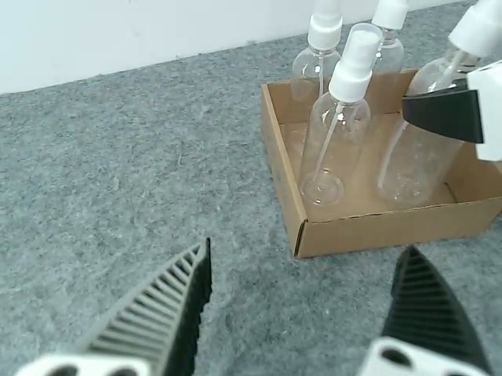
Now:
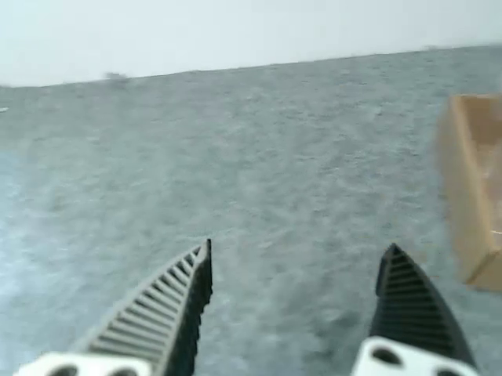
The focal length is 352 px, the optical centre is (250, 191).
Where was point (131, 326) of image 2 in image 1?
on the gripper
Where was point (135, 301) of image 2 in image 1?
on the gripper
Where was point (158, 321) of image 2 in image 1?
on the gripper
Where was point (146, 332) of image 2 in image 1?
on the gripper
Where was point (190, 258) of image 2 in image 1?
on the gripper
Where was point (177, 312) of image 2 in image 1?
on the gripper
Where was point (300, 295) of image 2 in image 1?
hidden
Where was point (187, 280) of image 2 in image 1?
on the gripper
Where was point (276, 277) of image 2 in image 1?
hidden
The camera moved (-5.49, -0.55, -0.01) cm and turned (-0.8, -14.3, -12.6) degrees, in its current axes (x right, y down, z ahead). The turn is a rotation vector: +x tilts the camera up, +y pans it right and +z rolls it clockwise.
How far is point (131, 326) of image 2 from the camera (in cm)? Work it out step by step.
Same point in image 1: it moves with the camera, so can't triangulate
Depth by eye: about 8.5 cm
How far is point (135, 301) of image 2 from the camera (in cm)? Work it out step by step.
Same point in image 1: it moves with the camera, so can't triangulate
Depth by eye: about 9.3 cm
